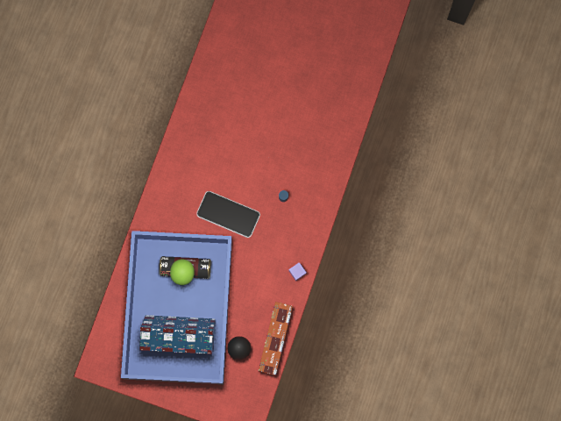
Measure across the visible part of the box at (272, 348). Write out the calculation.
Actual size ≈ 18.6 cm
Edge pixels: (266, 373), (284, 303)
Size in the image = √((284 - 266)² + (373 - 303)²) = 72 px
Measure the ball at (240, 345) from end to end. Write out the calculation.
Actual size ≈ 6.1 cm
Edge pixels: (230, 356), (247, 339)
Size in the image = √((247 - 230)² + (356 - 339)²) = 24 px
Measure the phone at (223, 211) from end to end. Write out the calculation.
Actual size ≈ 15.9 cm
Edge pixels: (200, 202), (255, 225)
Size in the image = √((255 - 200)² + (225 - 202)²) = 60 px
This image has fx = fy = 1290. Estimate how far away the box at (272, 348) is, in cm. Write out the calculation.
Depth = focal length · actual size / size in the image = 1290 · 18.6 / 72 = 333.3 cm
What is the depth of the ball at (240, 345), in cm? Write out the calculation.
Depth = focal length · actual size / size in the image = 1290 · 6.1 / 24 = 327.9 cm
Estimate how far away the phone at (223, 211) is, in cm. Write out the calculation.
Depth = focal length · actual size / size in the image = 1290 · 15.9 / 60 = 341.9 cm
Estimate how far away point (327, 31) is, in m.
3.539
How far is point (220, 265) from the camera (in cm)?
341.5
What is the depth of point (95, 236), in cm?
412.6
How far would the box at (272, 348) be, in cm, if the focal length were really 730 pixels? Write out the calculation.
Depth = focal length · actual size / size in the image = 730 · 18.6 / 72 = 188.6 cm
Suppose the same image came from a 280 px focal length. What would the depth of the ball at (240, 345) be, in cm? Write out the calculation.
Depth = focal length · actual size / size in the image = 280 · 6.1 / 24 = 71.2 cm
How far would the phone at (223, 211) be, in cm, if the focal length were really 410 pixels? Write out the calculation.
Depth = focal length · actual size / size in the image = 410 · 15.9 / 60 = 108.7 cm
